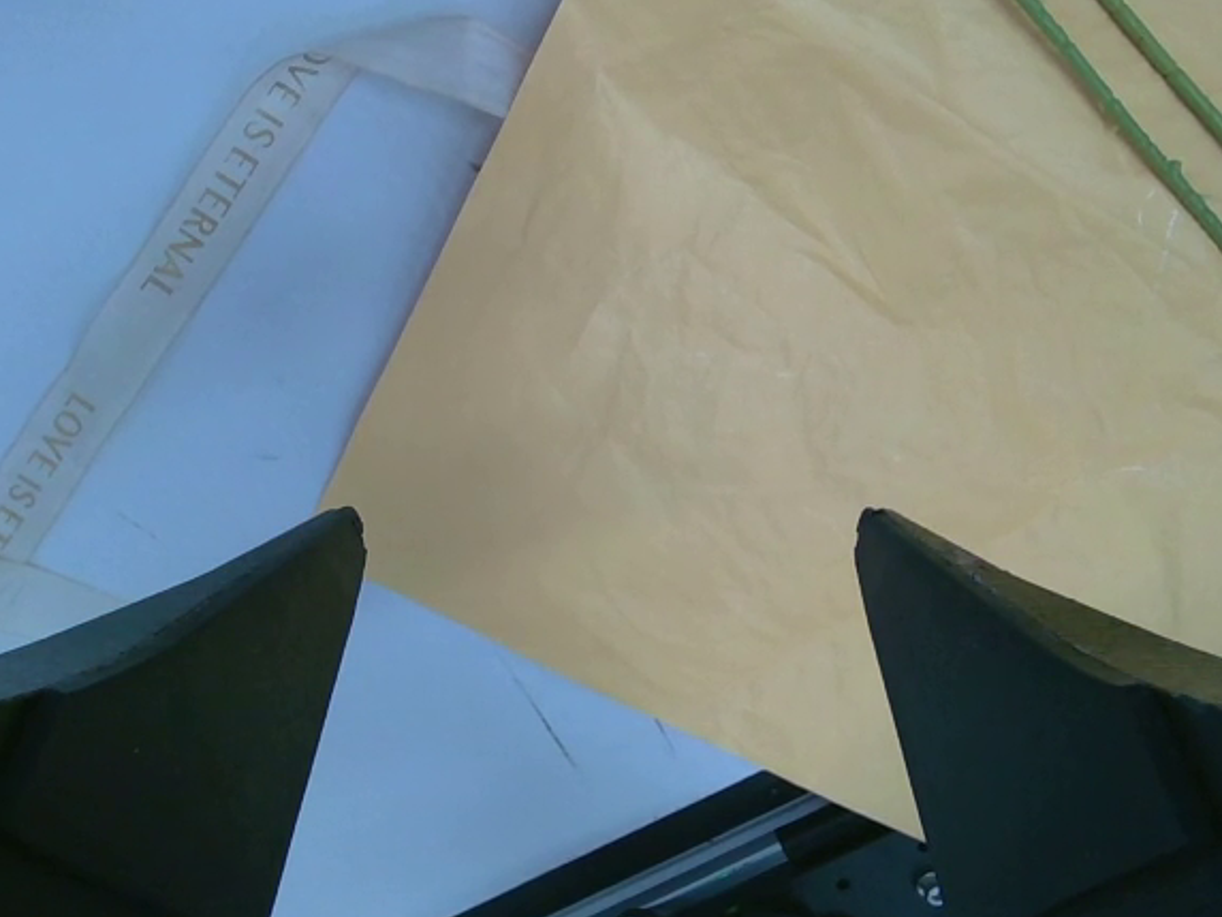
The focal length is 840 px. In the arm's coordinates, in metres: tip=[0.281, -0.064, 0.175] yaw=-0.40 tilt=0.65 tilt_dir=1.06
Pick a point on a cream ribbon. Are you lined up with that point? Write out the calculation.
Cream ribbon: pixel (184, 270)
Spot straight below the gripper: (580, 382)
Offset right in the picture ≈ -0.133 m
Offset up in the picture ≈ 0.039 m
Picture right, in the arm's axes = (cos(yaw), sin(yaw)) = (cos(-0.40), sin(-0.40)) = (0.921, -0.389)
Picture up, in the arm's axes = (-sin(yaw), cos(yaw)) = (0.389, 0.921)
Move = offset right · picture right + offset up · picture up = -0.133 · (0.921, -0.389) + 0.039 · (0.389, 0.921) = (-0.107, 0.088) m
Goal = tip + move = (0.281, -0.064) + (-0.107, 0.088) = (0.174, 0.024) m
Distance to move = √((-0.107)² + 0.088²) = 0.139 m
Lined up (within 0.02 m)? 0.139 ≥ 0.02, so no
